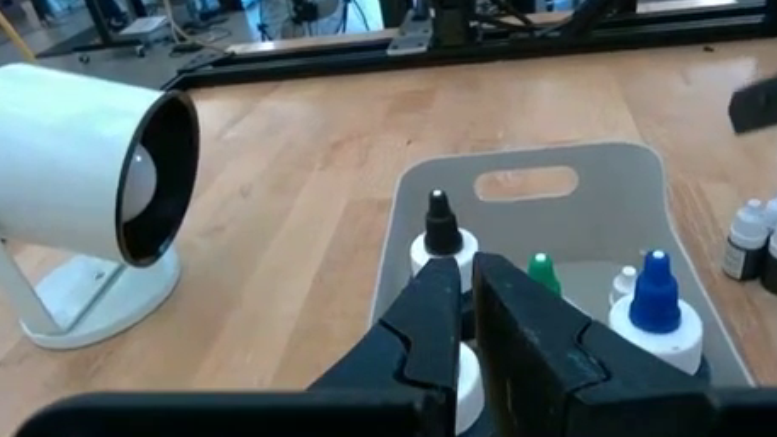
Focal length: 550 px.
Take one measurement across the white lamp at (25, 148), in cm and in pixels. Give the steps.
Actual size ≈ 13.0 cm
Opposite edges: (2, 293), (38, 68)
Size in pixels = √((38 − 2)² + (293 − 68)²) = 228 px
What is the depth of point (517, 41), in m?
0.657
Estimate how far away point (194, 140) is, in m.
0.375
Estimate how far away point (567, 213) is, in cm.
32.7
